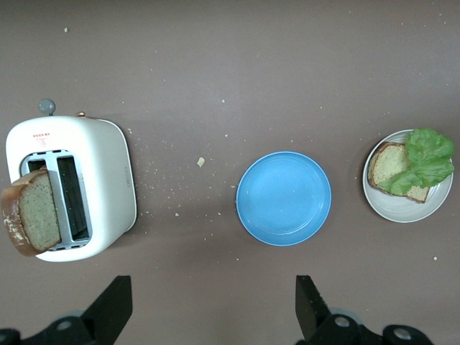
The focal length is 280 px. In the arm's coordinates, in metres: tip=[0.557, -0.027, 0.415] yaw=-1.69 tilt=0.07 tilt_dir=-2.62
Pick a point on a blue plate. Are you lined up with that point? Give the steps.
Blue plate: at (283, 193)
Where the gripper would land: (219, 176)
Offset right in the image ≈ 0.136 m
Offset up in the image ≈ -0.041 m
Image right, in the arm's axes = (cos(yaw), sin(yaw)) = (cos(-1.69), sin(-1.69)) = (-0.119, -0.993)
Image up, in the arm's axes = (-sin(yaw), cos(yaw)) = (0.993, -0.119)
Move = offset right × image right + offset up × image up = 0.136 × (-0.119, -0.993) + (-0.041) × (0.993, -0.119) = (-0.057, -0.130) m
Goal = tip + move = (0.557, -0.027) + (-0.057, -0.130) = (0.500, -0.157) m
Distance to move = √((-0.057)² + (-0.130)²) = 0.142 m
Lined up (within 0.02 m)? 0.142 ≥ 0.02, so no
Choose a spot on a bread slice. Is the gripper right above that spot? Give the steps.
Bread slice: at (27, 203)
Where the gripper would land: (219, 176)
Offset right in the image ≈ -0.247 m
Offset up in the image ≈ 0.005 m (measured parallel to the ground, though from here the point appears below the landing spot)
Image right, in the arm's axes = (cos(yaw), sin(yaw)) = (cos(-1.69), sin(-1.69)) = (-0.119, -0.993)
Image up, in the arm's axes = (-sin(yaw), cos(yaw)) = (0.993, -0.119)
Move = offset right × image right + offset up × image up = -0.247 × (-0.119, -0.993) + 0.005 × (0.993, -0.119) = (0.034, 0.245) m
Goal = tip + move = (0.557, -0.027) + (0.034, 0.245) = (0.591, 0.218) m
Distance to move = √(0.034² + 0.245²) = 0.247 m
Lined up (within 0.02 m)? 0.247 ≥ 0.02, so no
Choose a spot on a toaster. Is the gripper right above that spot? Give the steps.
Toaster: at (82, 150)
Where the gripper would land: (219, 176)
Offset right in the image ≈ -0.199 m
Offset up in the image ≈ 0.068 m
Image right, in the arm's axes = (cos(yaw), sin(yaw)) = (cos(-1.69), sin(-1.69)) = (-0.119, -0.993)
Image up, in the arm's axes = (-sin(yaw), cos(yaw)) = (0.993, -0.119)
Move = offset right × image right + offset up × image up = -0.199 × (-0.119, -0.993) + 0.068 × (0.993, -0.119) = (0.091, 0.190) m
Goal = tip + move = (0.557, -0.027) + (0.091, 0.190) = (0.648, 0.163) m
Distance to move = √(0.091² + 0.190²) = 0.211 m
Lined up (within 0.02 m)? 0.211 ≥ 0.02, so no
